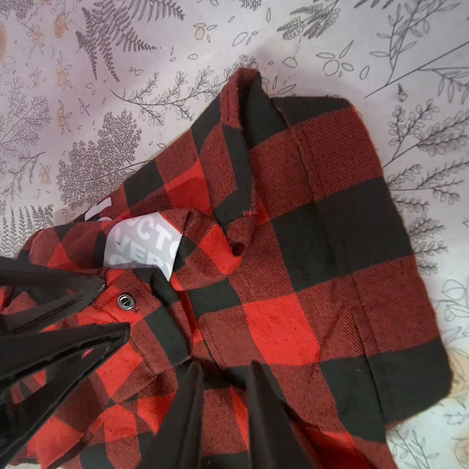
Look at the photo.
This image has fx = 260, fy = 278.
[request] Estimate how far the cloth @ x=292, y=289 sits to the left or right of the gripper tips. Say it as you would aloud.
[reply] right four centimetres
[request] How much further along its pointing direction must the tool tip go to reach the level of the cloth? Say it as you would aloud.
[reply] six centimetres
